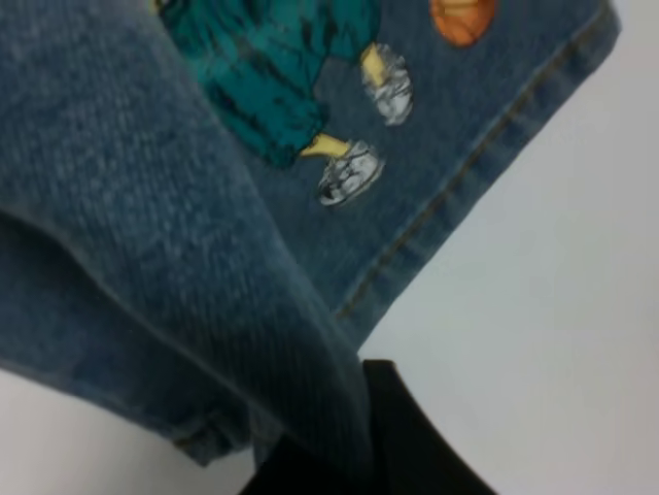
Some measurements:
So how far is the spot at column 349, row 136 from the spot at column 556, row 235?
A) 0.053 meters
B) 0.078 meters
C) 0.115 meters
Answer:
C
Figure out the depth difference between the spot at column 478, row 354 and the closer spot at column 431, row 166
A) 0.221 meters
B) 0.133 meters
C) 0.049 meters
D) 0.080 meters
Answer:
C
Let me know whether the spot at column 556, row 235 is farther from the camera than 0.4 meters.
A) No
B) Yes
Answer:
A
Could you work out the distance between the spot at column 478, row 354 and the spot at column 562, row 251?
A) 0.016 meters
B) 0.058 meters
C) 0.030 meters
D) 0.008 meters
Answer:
B
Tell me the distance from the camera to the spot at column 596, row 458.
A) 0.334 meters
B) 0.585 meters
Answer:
A
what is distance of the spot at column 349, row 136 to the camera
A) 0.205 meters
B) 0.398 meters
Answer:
A
